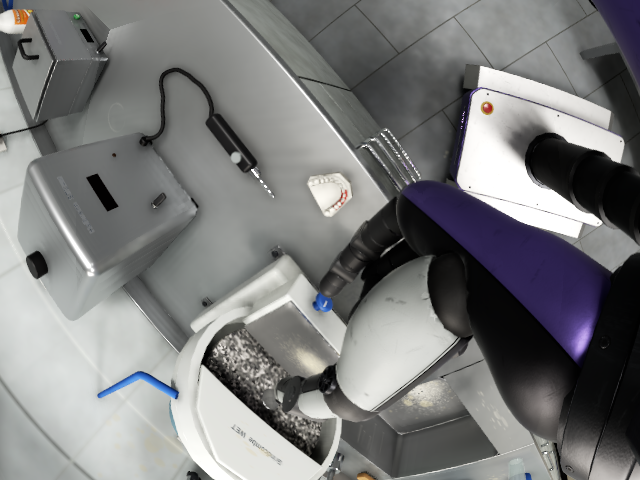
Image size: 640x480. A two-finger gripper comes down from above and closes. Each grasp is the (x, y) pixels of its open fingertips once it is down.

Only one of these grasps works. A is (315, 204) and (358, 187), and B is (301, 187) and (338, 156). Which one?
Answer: A

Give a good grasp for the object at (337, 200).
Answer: [[310, 168], [351, 207]]

